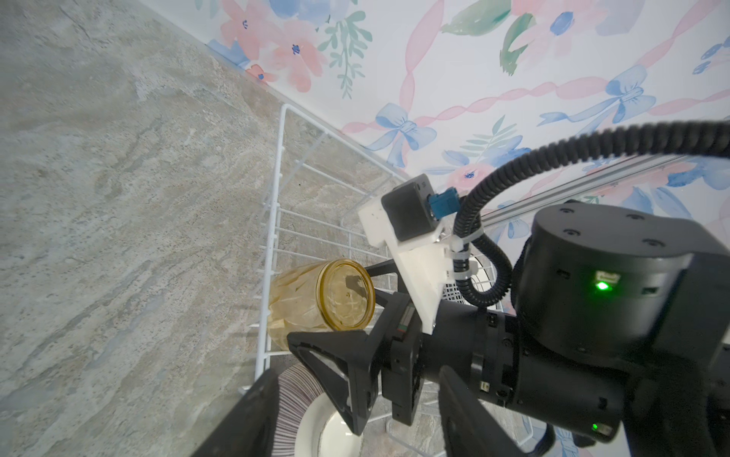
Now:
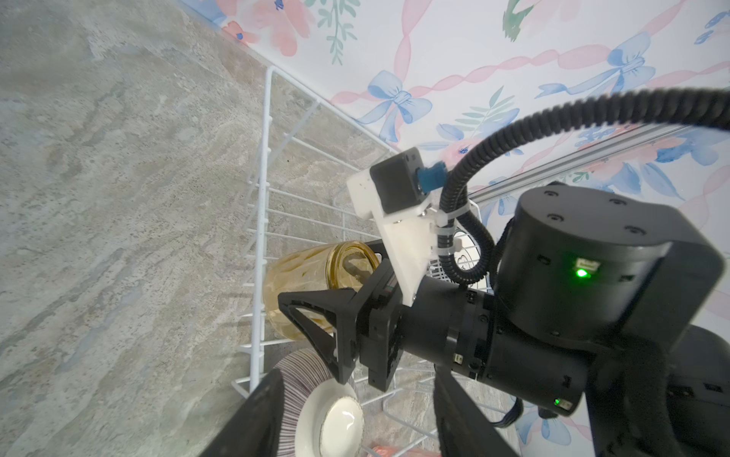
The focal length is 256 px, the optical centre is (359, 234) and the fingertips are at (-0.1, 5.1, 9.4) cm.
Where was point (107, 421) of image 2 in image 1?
[125, 417]
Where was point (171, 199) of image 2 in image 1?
[194, 218]
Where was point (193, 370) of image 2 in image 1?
[204, 375]
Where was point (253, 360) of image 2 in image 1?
[257, 367]
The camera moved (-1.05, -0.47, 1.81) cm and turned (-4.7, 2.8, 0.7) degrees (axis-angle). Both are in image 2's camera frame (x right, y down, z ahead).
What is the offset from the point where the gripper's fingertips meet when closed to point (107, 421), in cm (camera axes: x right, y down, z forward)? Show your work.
Match in image 1: (125, 417)
Lens distortion: small
Corrected for the turn = (125, 417) rotated by (4.7, -2.8, -0.7) degrees = (117, 397)
Parallax in y = 397 - 421 = -24 px
Pixels from centre = 397 - 234 = 163 px
Depth = (focal length × move down - pixels from centre × move ahead) / parallax = (256 × (-0.47) - 163 × 1.81) / (-24) = (-120.32 - 295.03) / (-24) = -415.35 / (-24) = 17.3 cm
Right of the camera ≈ -17.2 cm
Down from the camera ≈ 11.8 cm
From the fingertips = (right, down, depth) - fingertips = (-17.2, 11.8, 17.3) - (-0.1, 5.1, 9.4) = (-17.1, 6.7, 7.9) cm
Between the fingers? no
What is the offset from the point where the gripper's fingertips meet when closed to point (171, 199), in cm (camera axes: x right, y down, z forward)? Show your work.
Match in image 1: (194, 218)
Lens distortion: small
Corrected for the turn = (194, 218) rotated by (4.7, -2.8, -0.7) degrees = (174, 198)
Parallax in x = 174 - 171 = 3 px, too small to triangulate
Estimated depth ≈ 23.5 cm
Right of the camera ≈ -17.3 cm
Down from the camera ≈ -3.0 cm
From the fingertips = (right, down, depth) - fingertips = (-17.3, -3.0, 23.5) - (-0.1, 5.1, 9.4) = (-17.2, -8.1, 14.1) cm
Between the fingers? no
